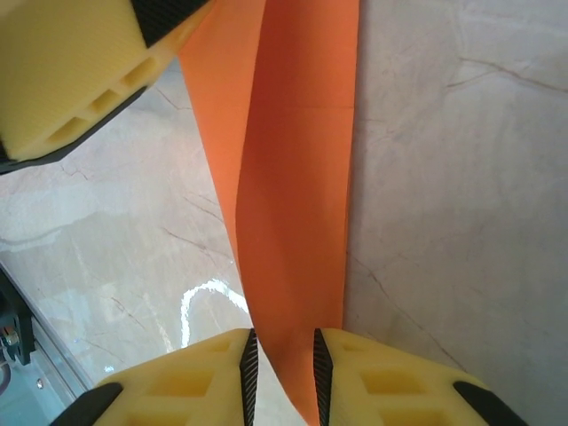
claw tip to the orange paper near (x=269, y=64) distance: 72 mm.
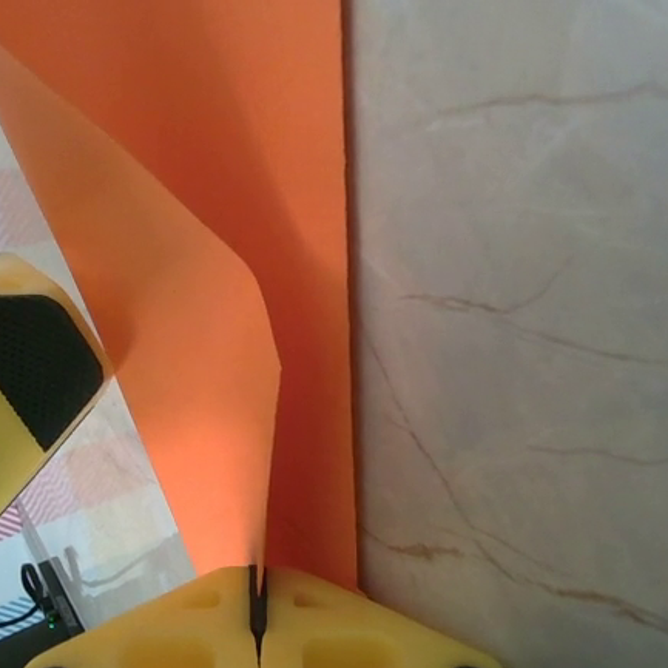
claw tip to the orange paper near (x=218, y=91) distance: 72 mm.
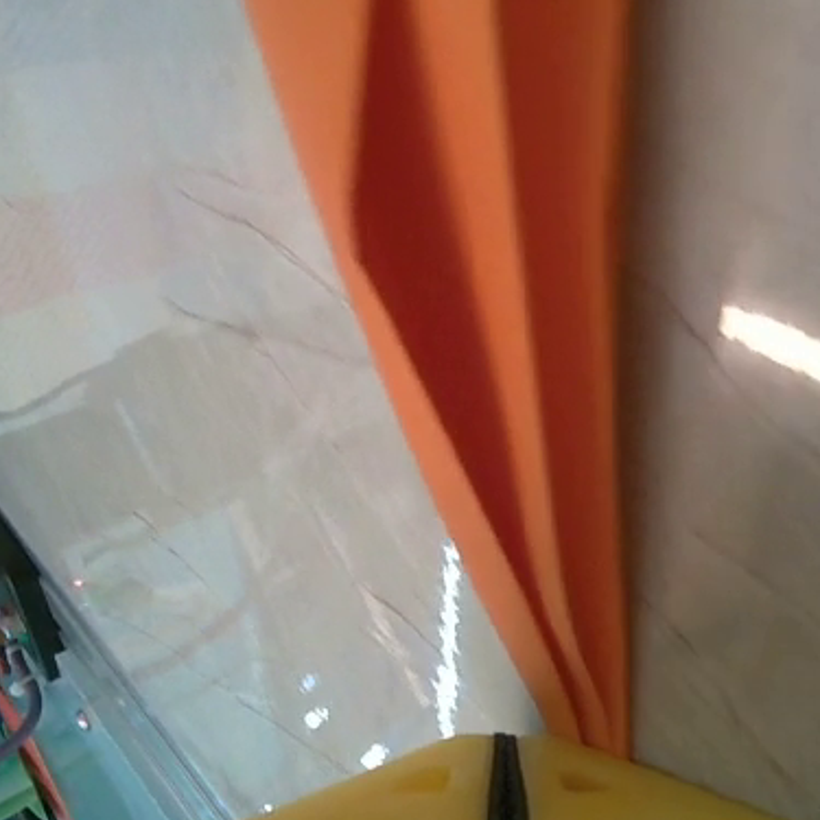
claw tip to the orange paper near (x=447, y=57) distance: 71 mm.
